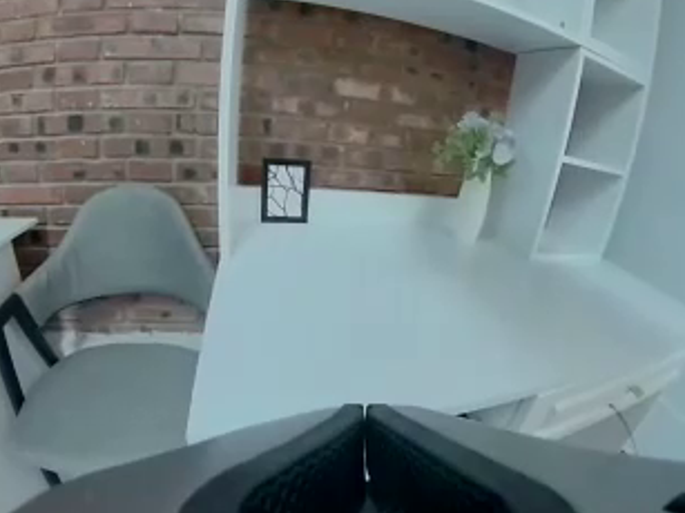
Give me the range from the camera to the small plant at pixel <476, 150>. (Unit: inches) Approximately 26.6 inches.
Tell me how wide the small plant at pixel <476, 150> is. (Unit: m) Just about 0.141 metres.
